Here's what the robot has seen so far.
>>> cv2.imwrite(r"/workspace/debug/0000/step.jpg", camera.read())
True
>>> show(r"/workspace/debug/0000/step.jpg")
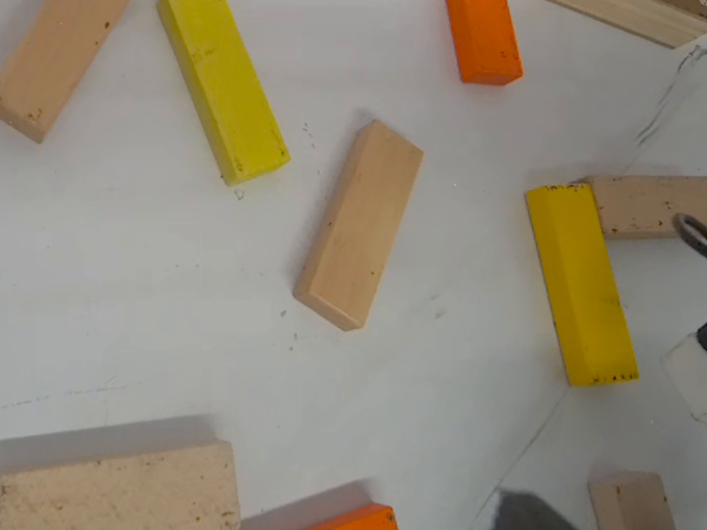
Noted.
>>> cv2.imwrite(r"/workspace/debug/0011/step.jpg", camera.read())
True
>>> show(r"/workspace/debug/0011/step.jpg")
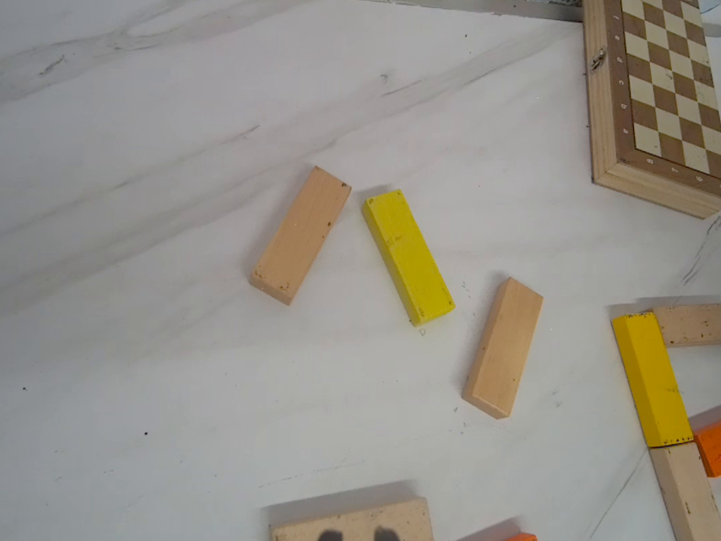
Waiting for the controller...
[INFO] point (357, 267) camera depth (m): 0.312
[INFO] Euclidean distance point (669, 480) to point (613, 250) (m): 0.168
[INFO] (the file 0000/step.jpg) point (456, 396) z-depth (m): 0.354
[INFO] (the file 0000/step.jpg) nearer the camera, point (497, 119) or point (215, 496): point (215, 496)
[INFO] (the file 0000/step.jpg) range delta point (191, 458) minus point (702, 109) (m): -0.214
